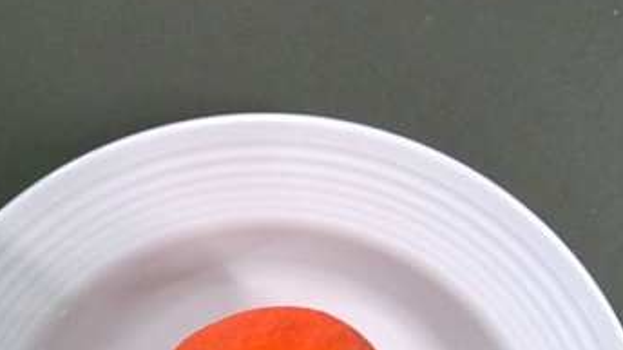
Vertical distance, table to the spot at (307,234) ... 2.2 cm
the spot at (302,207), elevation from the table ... 2.7 cm
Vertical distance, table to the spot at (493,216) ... 2.9 cm
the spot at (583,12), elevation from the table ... 0.0 cm
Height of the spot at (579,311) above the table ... 2.9 cm
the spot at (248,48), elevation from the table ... 0.0 cm
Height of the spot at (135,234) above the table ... 2.8 cm
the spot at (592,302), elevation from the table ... 3.0 cm
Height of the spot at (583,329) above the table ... 2.9 cm
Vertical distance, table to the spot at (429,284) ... 2.3 cm
